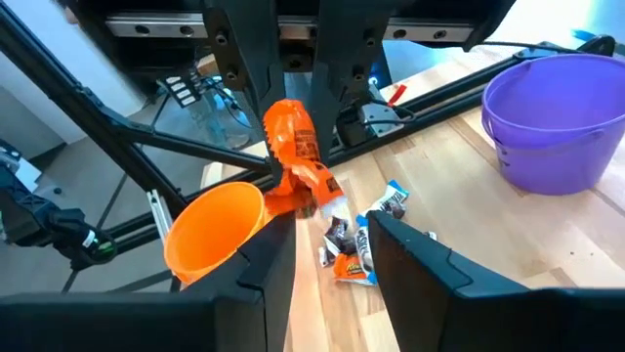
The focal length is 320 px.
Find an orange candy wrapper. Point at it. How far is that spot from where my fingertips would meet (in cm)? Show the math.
Where the fingertips would meet: at (342, 228), depth ≈ 10.9 cm
Orange candy wrapper: at (309, 190), depth ≈ 10.7 cm
Ahead = object depth - fingertip depth = 10.7 - 10.9 = -0.2 cm
Right of the fingertips ≈ -1.1 cm
Down from the fingertips ≈ -1.3 cm
Total distance = √(ahead² + right² + down²) = √((-0.2)² + (-1.1)² + (-1.3)²) = 1.7 cm
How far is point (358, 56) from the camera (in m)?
0.135
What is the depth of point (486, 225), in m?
0.393
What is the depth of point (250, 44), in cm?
12.5
